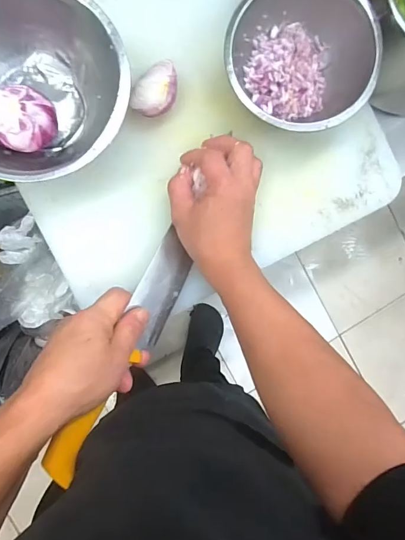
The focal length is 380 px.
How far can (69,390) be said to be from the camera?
0.29m

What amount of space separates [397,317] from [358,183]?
3.687 feet

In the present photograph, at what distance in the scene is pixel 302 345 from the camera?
1.012ft

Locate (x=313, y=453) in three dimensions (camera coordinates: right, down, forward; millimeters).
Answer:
(82, 135, 277)

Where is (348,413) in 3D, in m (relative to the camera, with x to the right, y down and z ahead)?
(0.106, 0.104, 0.275)

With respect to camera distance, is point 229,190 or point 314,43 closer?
point 229,190

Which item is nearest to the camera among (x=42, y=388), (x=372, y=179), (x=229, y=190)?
(x=42, y=388)

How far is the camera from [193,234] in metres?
0.36

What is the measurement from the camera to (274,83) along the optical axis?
40.3 centimetres

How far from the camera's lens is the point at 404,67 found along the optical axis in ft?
1.32

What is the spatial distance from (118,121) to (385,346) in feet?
4.33

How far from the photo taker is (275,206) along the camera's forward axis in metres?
0.42

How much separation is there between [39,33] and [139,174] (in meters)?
0.16

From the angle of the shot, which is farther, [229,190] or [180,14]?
[180,14]

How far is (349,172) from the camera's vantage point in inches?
16.81

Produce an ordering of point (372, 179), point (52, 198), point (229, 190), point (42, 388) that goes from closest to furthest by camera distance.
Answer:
1. point (42, 388)
2. point (229, 190)
3. point (52, 198)
4. point (372, 179)

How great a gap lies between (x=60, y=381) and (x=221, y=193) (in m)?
0.20

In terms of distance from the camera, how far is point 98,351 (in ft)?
1.01

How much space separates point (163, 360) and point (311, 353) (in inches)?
39.50

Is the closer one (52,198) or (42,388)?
(42,388)

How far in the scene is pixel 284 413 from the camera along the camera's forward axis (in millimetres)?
298

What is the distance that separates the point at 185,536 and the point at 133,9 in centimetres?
47.1

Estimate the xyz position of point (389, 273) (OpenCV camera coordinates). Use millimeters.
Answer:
(689, 13, 1383)
